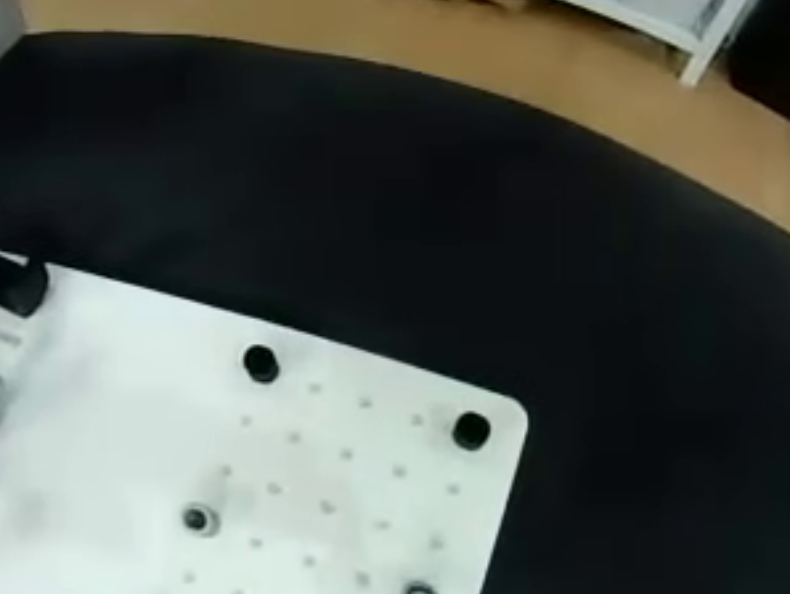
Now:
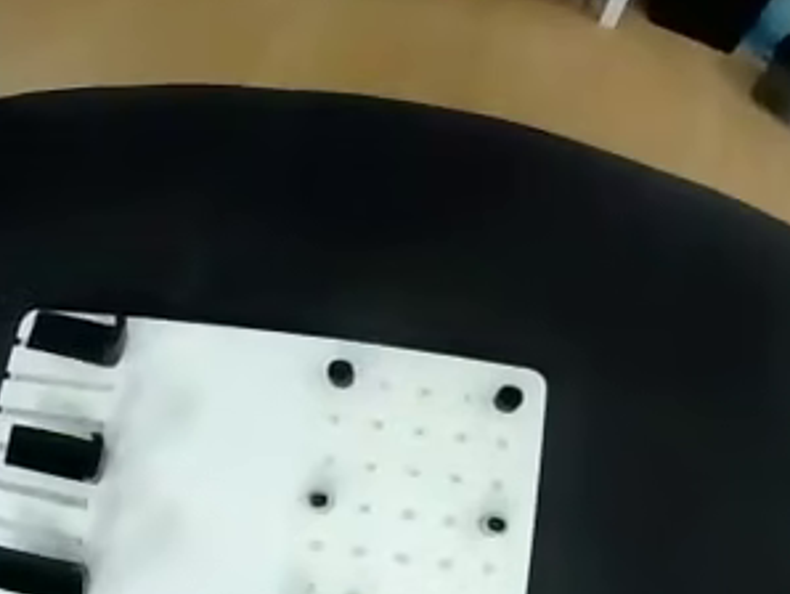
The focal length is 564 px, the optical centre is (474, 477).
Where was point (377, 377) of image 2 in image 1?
[307, 376]
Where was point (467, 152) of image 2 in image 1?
[486, 133]
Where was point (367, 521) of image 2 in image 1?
[256, 558]
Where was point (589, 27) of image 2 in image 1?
[669, 82]
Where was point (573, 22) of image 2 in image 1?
[653, 75]
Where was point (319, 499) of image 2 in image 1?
[199, 520]
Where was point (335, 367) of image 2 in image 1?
[254, 354]
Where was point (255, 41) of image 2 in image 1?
[331, 42]
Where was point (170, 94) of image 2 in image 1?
[180, 41]
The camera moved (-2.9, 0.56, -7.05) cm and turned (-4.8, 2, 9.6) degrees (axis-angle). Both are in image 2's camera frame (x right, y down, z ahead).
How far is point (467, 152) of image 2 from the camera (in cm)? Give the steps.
In image 1: (486, 133)
Lens distortion: too large to triangulate
Estimated depth ≈ 30.3 cm
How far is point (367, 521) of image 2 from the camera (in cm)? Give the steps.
In image 1: (256, 558)
Lens distortion: too large to triangulate
Estimated depth ≈ 25.4 cm
